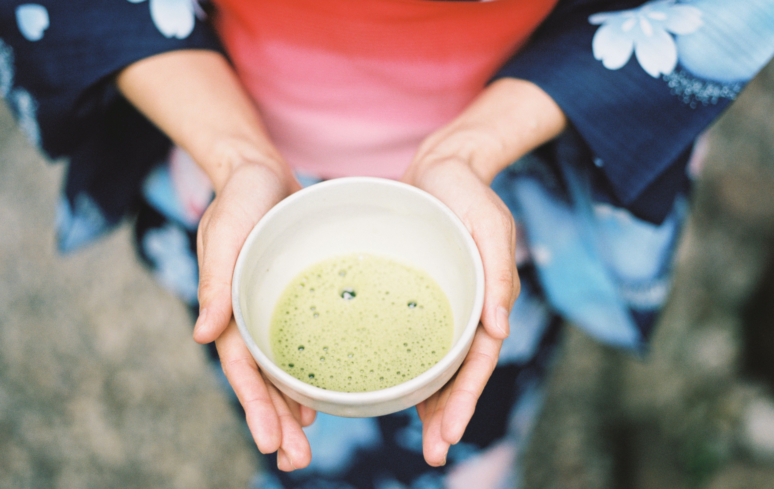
How far does the camera sit from the bowl rim at (380, 392)? -> 0.328 metres
How far does the camera sit from the green matcha tea at (360, 323)? -> 0.400 metres
Checking: how far is the bowl rim at (380, 392) from the green matcha tea at (360, 323)? -> 0.076 metres
With the gripper opened to 0.06 metres, will the green matcha tea at (360, 323) fit between the fingers? Reply YES or NO. -> NO
